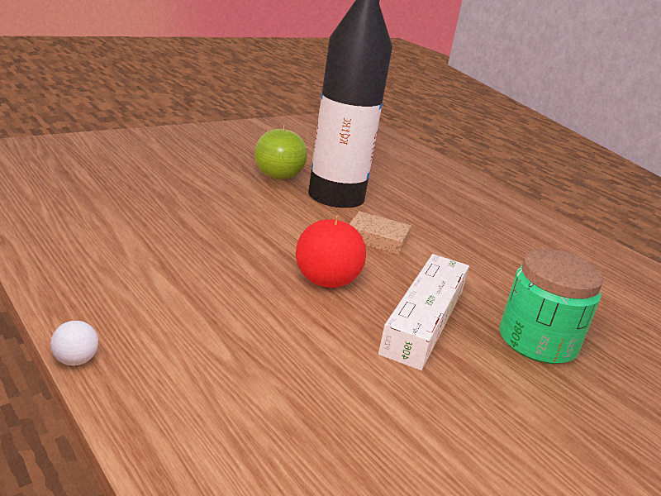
1. The ball at (74, 343) is how far from the jar at (551, 306)? No need to be exact.
approx. 454 millimetres
2. Which of the ball at (74, 343) and the jar at (551, 306) is at the greater distance from the camera?
the jar
3. What's the camera's distance to the box at (423, 312)? No need to be exact.
approx. 683 millimetres
